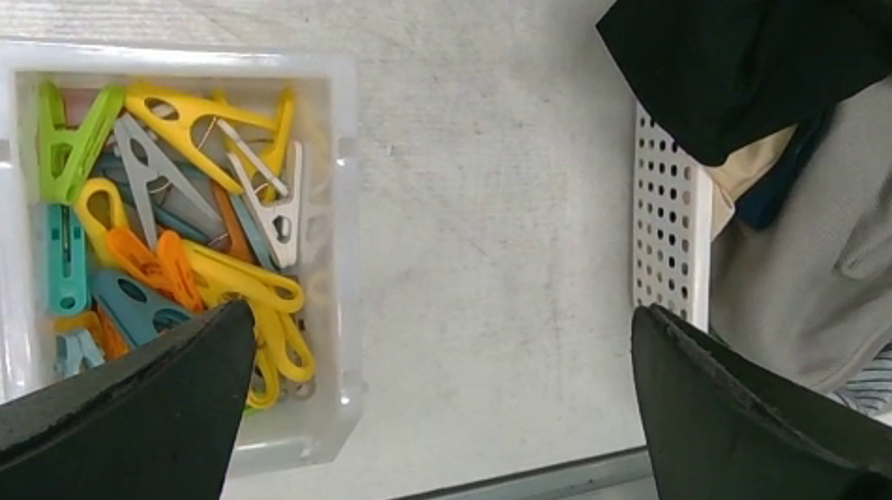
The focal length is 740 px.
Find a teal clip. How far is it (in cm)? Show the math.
Location: (64, 229)
Edges: (68, 206), (68, 315)
Size in the image = 315 - 206 = 109 px
True size ≈ 4.1 cm
Distance from the camera = focal length × true size / size in the image = 740 × 4.1 / 109 = 27.8 cm
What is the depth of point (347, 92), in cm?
26.9
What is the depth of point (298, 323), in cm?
31.5
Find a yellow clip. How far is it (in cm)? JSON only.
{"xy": [180, 107], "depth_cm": 28.7}
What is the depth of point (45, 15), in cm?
29.2
